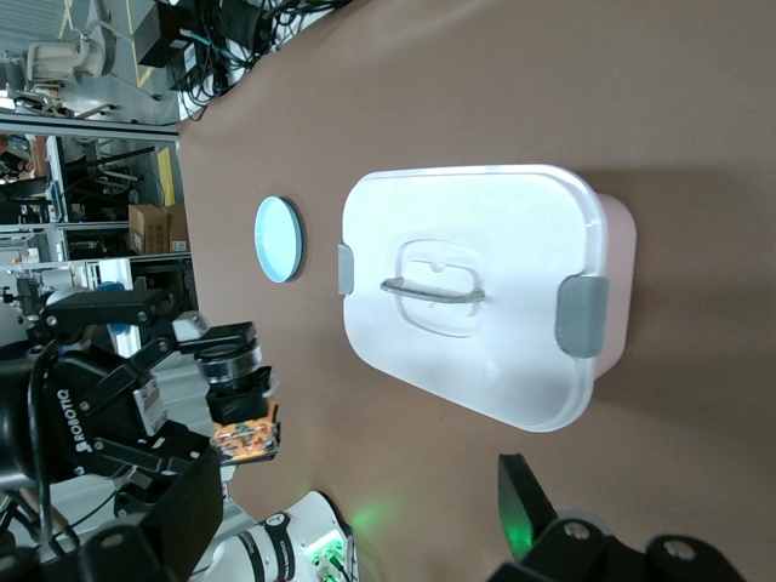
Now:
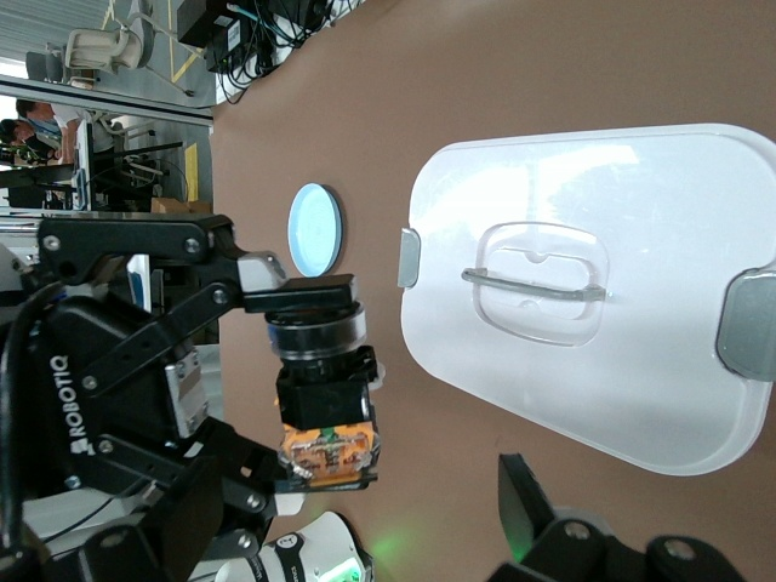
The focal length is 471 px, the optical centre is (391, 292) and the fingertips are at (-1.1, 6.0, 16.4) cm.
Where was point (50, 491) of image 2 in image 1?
[65, 477]
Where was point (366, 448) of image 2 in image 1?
[268, 433]
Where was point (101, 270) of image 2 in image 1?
[85, 332]
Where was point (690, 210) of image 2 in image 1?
[532, 231]
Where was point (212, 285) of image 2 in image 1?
[157, 339]
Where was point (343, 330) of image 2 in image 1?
[246, 359]
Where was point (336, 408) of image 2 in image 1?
[244, 409]
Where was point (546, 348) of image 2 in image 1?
[449, 340]
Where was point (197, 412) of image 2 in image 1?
[158, 418]
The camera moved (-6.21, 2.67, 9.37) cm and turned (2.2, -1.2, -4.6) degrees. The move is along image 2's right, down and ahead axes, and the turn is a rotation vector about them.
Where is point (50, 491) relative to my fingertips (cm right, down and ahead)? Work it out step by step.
In image 1: (65, 477)
Lens distortion: small
Corrected for the turn = (65, 477) rotated by (-2.2, 1.2, 4.6) degrees = (60, 469)
Disparity in y = 469 - 491 = -22 px
Pixels from centre = 469 - 292 = 177 px
Depth = (focal length * move down - pixels from centre * move ahead) / disparity = (471 * 2.67 - 177 * 9.37) / (-22) = (1257.57 - 1658.49) / (-22) = -400.92 / (-22) = 18.2 cm
Right of the camera: about -13.3 cm
Down from the camera: about 7.8 cm
Offset = (right, down, depth) - fingertips = (-13.3, 7.8, 18.2) - (-1.1, 6.0, 16.4) = (-12.2, 1.8, 1.8) cm
Between the fingers? no
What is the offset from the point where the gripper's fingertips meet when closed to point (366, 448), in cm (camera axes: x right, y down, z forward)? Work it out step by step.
In image 1: (268, 433)
Lens distortion: small
Corrected for the turn = (268, 433) rotated by (-2.2, 1.2, 4.6) degrees = (265, 442)
Disparity in x = 265 - 366 = -101 px
Pixels from centre = 265 - 391 = -126 px
Depth = (focal length * move right - pixels from centre * move ahead) / disparity = (471 * (-6.21) - (-126) * 9.37) / (-101) = (-2924.91 - (-1180.62)) / (-101) = -1744.29 / (-101) = 17.3 cm
Right of the camera = (x - centre x) * depth / focal length = (366 - 391) * 17.3 / 471 = -0.9 cm
Down from the camera = (y - centre y) * depth / focal length = (448 - 292) * 17.3 / 471 = 5.7 cm
Offset = (right, down, depth) - fingertips = (-0.9, 5.7, 17.3) - (-1.1, 6.0, 16.4) = (0.2, -0.3, 0.9) cm
Between the fingers? maybe
